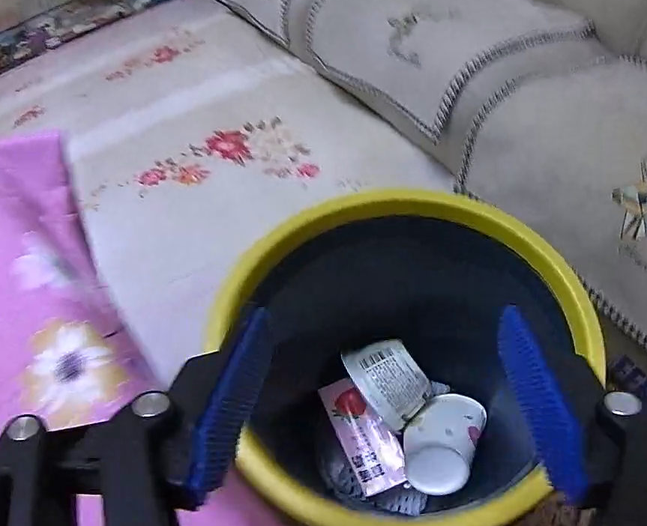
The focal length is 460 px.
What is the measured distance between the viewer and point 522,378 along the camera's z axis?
0.313 feet

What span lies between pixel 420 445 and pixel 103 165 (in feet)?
3.649

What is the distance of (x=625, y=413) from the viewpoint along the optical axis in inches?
2.63

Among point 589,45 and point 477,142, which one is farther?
point 589,45

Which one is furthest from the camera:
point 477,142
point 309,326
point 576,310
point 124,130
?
point 124,130

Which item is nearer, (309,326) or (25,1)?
(309,326)

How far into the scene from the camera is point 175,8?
72.93 inches

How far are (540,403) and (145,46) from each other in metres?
1.928

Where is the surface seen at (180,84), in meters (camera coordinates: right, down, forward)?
(-0.482, -0.565, 1.378)

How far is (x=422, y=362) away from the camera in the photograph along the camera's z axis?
424 millimetres

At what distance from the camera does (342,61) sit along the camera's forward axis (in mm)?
1103

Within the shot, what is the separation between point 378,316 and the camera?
38.2cm

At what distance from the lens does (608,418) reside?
6.7 cm

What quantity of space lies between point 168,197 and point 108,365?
0.896 m

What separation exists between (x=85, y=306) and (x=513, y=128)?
739 millimetres

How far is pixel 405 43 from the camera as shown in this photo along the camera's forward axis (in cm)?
91.7

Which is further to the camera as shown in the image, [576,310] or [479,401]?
[479,401]

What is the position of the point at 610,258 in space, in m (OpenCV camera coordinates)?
(0.455, 0.005, 0.637)

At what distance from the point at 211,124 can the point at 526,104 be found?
2.750ft

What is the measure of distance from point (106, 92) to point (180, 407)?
5.325 feet

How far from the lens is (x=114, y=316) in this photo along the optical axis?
0.265m

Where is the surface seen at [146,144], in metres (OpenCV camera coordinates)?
(-0.499, -0.313, 1.188)

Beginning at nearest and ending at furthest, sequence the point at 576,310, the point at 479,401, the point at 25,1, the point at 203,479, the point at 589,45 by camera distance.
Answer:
1. the point at 203,479
2. the point at 576,310
3. the point at 479,401
4. the point at 589,45
5. the point at 25,1
